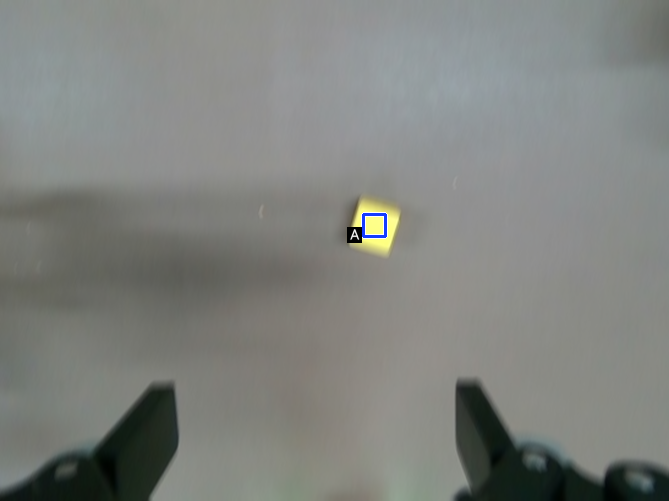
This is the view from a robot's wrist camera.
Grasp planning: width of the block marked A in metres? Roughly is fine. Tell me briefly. Around 0.05 m across.
